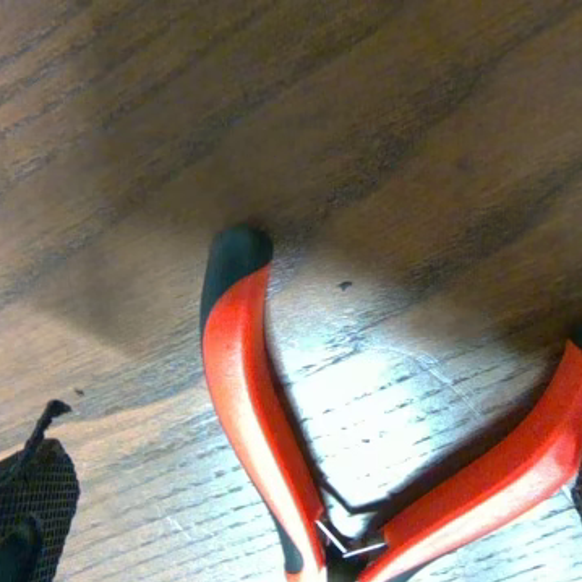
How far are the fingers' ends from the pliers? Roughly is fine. 4 cm
